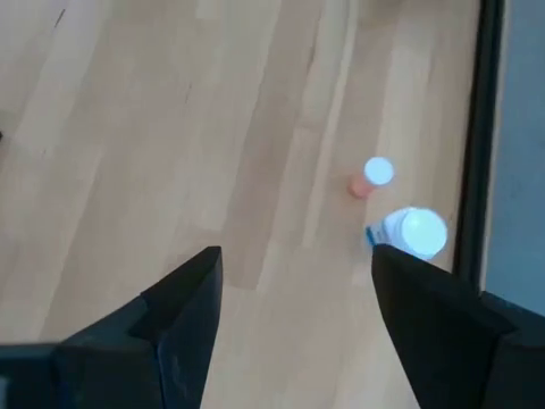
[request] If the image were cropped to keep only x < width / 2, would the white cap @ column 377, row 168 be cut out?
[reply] Yes
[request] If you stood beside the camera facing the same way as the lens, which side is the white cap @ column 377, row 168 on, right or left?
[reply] Right
